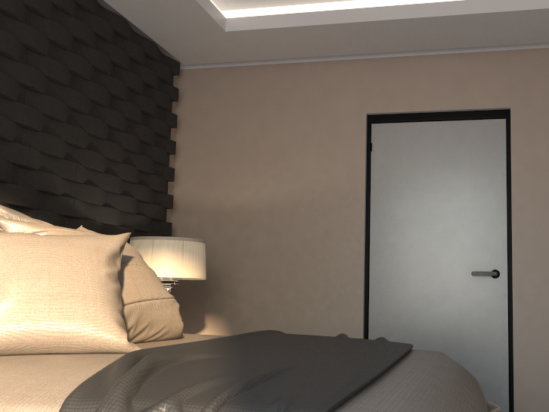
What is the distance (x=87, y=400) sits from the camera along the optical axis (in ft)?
4.56

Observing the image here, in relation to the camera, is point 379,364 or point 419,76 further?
point 419,76

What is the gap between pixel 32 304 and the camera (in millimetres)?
1860

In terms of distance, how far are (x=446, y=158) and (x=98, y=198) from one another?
2.30 metres

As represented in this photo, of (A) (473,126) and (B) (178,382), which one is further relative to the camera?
(A) (473,126)

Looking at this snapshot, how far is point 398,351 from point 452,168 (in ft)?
8.43

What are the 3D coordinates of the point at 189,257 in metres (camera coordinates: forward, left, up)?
(3.82, 0.48, -0.29)

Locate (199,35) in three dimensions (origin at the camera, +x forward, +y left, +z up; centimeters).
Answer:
(452, 49, 114)

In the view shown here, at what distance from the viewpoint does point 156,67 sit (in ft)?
15.6

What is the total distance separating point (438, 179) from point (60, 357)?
10.7 feet

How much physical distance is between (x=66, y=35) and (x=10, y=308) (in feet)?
7.42

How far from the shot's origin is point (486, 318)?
4.32m

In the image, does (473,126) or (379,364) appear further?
(473,126)

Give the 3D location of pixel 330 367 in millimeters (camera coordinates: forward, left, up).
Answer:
(1637, -137, -400)

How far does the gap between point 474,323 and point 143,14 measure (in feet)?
9.56

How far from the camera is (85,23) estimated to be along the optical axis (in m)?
3.89

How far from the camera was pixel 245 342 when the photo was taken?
7.21 feet

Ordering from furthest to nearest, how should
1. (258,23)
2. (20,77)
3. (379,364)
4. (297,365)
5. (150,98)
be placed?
(150,98) → (258,23) → (20,77) → (379,364) → (297,365)

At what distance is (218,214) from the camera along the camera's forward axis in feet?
16.3

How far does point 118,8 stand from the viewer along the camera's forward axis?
4.18 meters

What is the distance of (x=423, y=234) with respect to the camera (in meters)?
4.53

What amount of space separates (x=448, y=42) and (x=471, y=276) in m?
1.59

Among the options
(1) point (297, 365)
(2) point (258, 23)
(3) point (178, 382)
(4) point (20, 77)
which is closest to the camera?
(3) point (178, 382)
